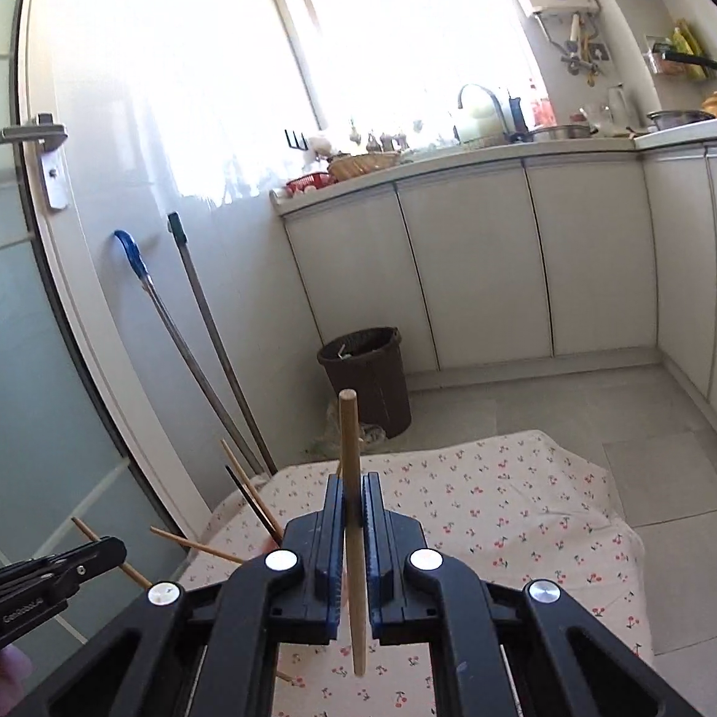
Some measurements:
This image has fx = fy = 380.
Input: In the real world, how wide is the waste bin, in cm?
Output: 21.5
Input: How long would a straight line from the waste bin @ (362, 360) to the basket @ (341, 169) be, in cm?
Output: 69.4
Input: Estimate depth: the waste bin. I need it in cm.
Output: 103.9
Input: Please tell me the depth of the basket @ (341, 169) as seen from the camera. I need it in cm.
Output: 114.1
